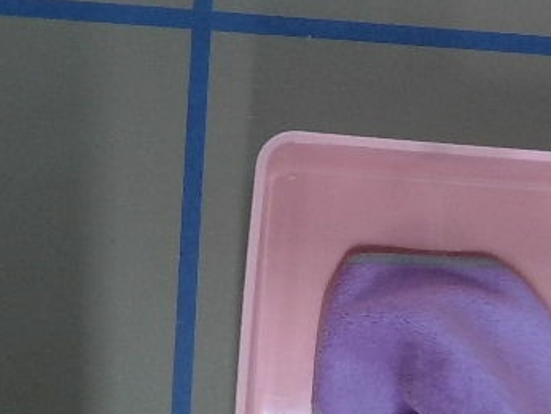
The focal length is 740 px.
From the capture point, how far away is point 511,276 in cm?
38.9

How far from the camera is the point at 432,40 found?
0.394m

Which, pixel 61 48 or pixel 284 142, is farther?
pixel 61 48

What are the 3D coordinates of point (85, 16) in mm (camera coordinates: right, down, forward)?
(-98, -98, 382)

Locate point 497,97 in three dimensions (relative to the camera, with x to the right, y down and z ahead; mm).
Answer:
(120, -59, 397)

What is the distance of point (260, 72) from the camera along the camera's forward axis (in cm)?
38.8

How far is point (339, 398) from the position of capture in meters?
0.382

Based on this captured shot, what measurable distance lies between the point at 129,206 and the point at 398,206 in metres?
0.142

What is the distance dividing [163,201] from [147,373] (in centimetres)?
9.1

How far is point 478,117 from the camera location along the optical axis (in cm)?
39.7

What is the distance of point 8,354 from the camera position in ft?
1.258

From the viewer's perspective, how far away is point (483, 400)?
328 mm

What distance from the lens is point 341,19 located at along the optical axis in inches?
15.37

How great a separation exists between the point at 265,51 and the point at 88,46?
0.091 meters

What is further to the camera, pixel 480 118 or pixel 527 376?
pixel 480 118

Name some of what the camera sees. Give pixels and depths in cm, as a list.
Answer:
- pink tray (284,365): 39.1 cm
- crumpled purple cloth (457,397): 33.1 cm

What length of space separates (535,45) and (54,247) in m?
0.278

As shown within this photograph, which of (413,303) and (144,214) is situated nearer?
(413,303)
